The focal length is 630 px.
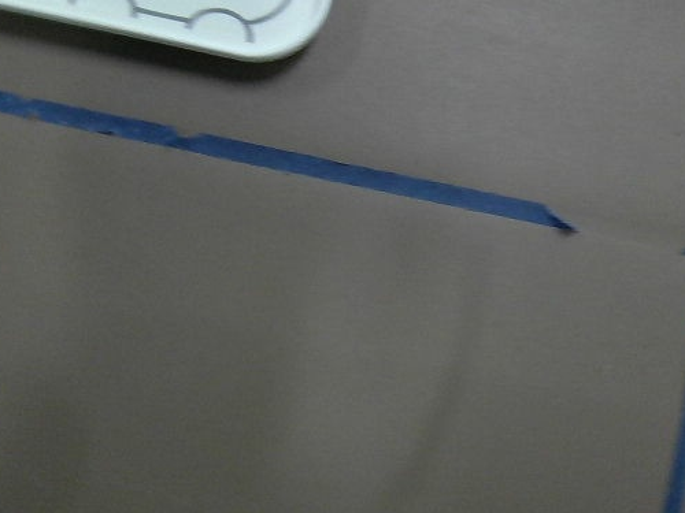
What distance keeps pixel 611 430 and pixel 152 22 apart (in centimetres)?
29.7

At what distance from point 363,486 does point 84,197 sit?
19.1 centimetres

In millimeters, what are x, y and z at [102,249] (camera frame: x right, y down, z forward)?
(-113, -3, 299)

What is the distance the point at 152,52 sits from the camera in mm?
302

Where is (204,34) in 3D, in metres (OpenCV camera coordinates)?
(-0.065, -0.105, 0.300)

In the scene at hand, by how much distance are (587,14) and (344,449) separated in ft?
0.809

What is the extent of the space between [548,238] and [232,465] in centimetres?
18.8

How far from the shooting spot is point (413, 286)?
0.308 m

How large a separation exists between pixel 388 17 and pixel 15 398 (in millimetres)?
253

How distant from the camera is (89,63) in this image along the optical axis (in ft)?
0.984

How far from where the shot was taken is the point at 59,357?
0.297 m

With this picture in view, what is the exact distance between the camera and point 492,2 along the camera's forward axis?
31.2 cm

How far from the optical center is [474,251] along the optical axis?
309 mm

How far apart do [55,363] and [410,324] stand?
0.167 m

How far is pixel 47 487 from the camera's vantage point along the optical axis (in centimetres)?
29.6

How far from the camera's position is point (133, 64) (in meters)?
0.301

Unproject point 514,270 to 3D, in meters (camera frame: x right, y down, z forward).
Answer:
(0.085, 0.007, 0.310)

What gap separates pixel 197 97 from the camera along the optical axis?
11.91 inches
